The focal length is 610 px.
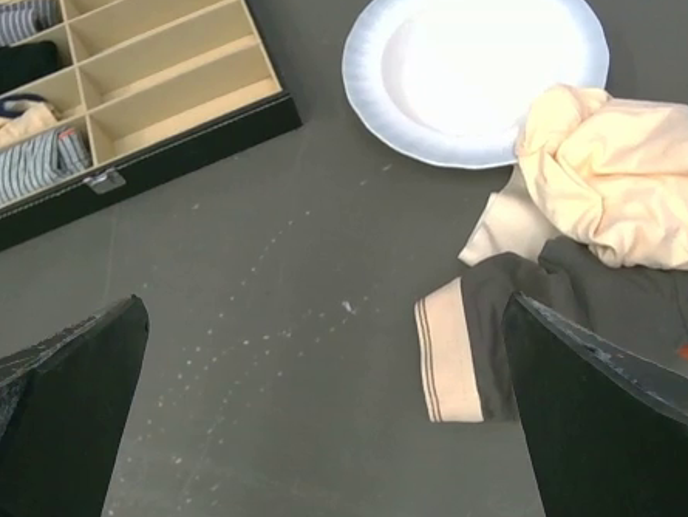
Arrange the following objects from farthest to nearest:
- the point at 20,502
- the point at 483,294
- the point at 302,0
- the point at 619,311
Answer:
1. the point at 302,0
2. the point at 483,294
3. the point at 619,311
4. the point at 20,502

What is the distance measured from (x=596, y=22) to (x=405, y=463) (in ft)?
1.202

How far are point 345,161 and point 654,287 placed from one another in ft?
0.824

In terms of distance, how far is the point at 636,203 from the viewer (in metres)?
0.388

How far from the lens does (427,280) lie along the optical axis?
1.499ft

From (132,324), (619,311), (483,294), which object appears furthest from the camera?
(483,294)

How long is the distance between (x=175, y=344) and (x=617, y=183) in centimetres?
34.0

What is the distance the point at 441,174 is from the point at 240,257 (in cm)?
17.6

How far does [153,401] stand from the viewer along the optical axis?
0.455 m

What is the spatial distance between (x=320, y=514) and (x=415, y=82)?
341mm

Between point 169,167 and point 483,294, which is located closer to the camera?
point 483,294

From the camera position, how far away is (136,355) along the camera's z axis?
141mm

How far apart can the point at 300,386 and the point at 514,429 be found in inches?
5.90

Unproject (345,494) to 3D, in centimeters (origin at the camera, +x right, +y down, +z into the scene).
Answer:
(0.1, 15.6, 41.0)

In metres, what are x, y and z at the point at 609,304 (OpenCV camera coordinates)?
(0.167, 0.028, 0.383)

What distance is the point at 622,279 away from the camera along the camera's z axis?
387 mm

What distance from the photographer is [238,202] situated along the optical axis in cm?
50.8

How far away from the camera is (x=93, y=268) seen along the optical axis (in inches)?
19.92

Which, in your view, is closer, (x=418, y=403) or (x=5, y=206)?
(x=418, y=403)

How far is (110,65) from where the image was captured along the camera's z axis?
1.782 feet

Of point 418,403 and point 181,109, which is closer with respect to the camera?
point 418,403

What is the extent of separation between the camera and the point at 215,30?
55.2 cm

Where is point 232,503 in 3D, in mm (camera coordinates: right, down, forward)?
(-76, 167, 419)
